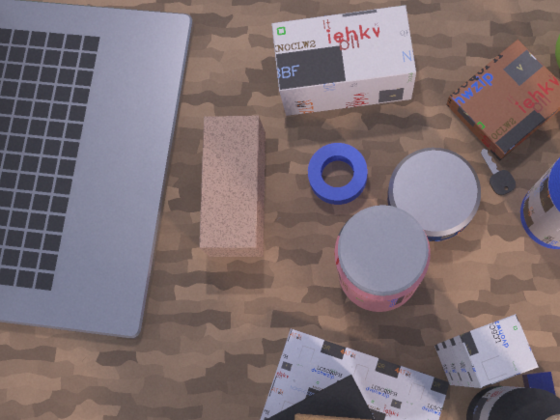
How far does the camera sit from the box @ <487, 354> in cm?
51.3 centimeters
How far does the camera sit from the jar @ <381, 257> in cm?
58.4 centimeters
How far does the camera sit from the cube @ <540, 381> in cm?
65.9 centimeters
